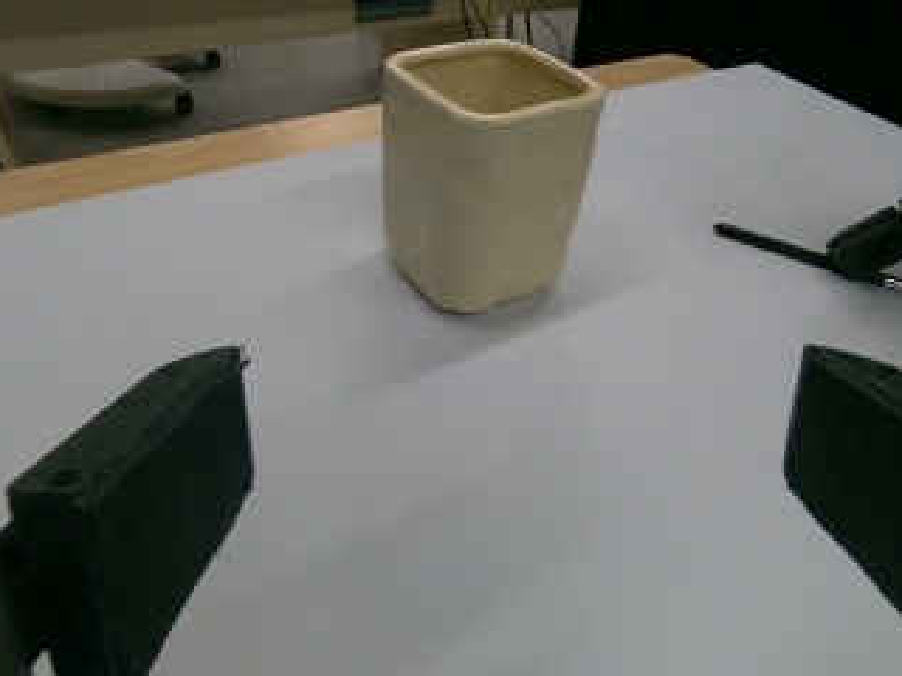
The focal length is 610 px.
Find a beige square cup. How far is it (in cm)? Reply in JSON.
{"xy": [452, 218], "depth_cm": 27.1}
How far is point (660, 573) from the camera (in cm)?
22.1
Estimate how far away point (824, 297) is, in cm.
35.2
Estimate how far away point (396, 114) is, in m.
0.274
